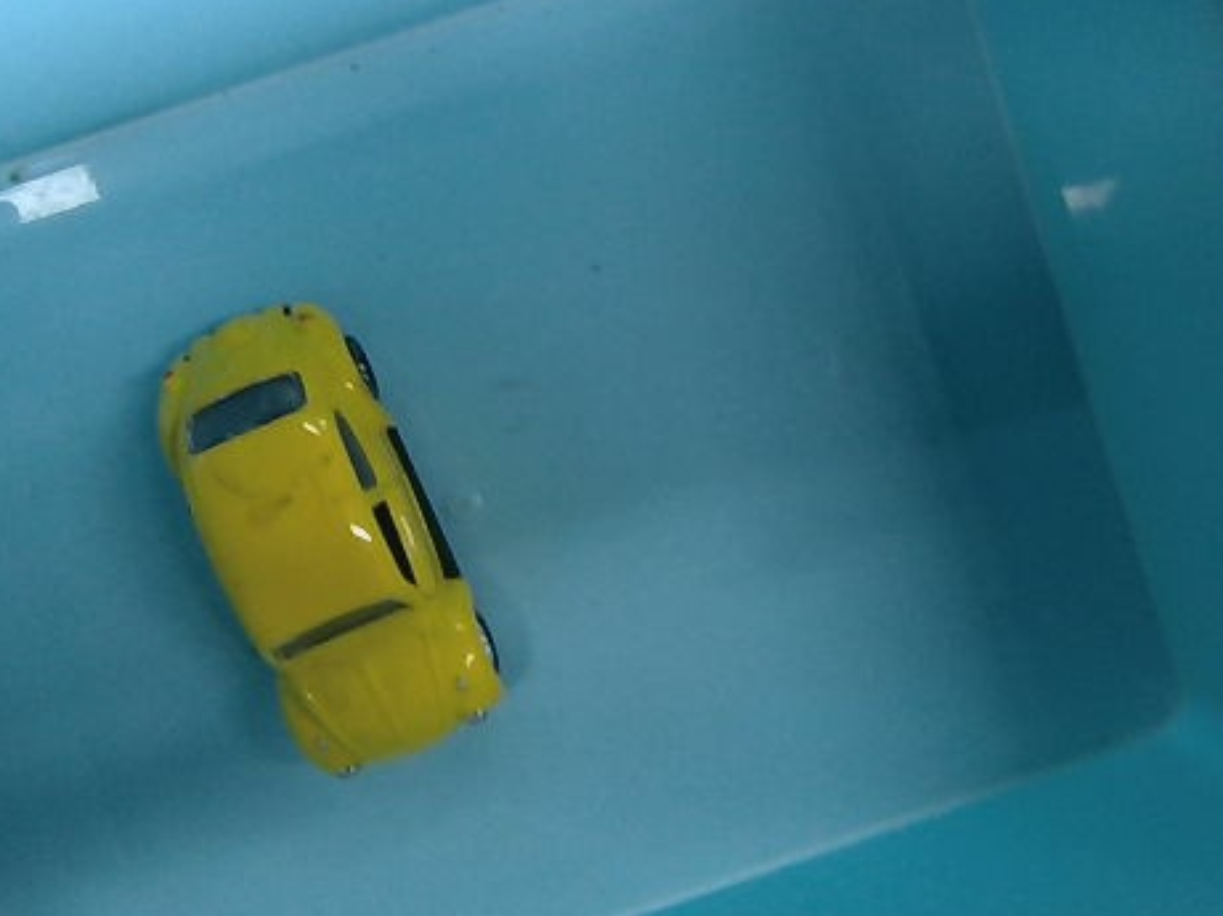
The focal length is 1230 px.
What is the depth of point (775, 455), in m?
0.30
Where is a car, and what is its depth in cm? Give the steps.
Location: (285, 452)
Endpoints: (227, 321), (418, 751)
Span in the image = √((418 − 227)² + (751 − 321)²) = 471 px
True span ≈ 10.6 cm
Depth = focal length × true span / span in the image = 1230 × 10.6 / 471 = 27.7 cm
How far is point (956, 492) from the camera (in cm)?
29.9
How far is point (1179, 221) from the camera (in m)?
0.24
